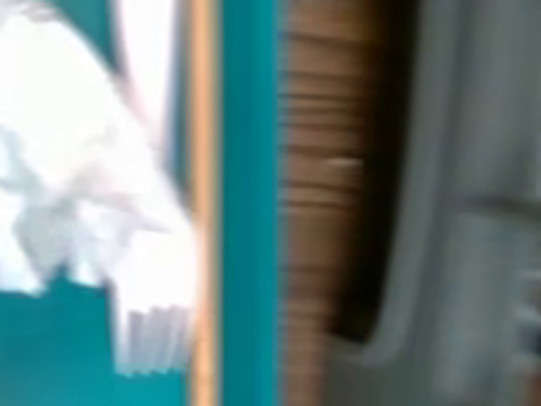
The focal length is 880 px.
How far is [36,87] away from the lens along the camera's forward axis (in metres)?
0.192

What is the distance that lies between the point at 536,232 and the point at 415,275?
3.8cm

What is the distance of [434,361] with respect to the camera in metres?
0.230

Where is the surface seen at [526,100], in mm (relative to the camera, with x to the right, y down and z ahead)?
(55, -22, 209)

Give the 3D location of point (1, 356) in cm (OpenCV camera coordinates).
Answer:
(-7.4, 4.2, 23.1)

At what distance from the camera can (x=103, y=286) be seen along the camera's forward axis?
0.238m

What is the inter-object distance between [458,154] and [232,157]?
0.189 ft

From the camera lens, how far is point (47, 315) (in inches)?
9.20

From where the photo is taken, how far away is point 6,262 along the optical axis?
0.709ft

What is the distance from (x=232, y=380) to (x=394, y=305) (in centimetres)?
5.1

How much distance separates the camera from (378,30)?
260mm

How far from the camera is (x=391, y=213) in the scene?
0.274 metres

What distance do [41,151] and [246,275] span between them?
73mm

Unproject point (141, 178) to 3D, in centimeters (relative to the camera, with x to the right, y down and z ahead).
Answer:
(-3.1, -0.6, 20.5)

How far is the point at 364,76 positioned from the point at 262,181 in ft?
0.154

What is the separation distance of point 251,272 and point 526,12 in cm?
9.4

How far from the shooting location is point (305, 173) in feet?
0.852

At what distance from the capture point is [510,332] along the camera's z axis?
0.214m
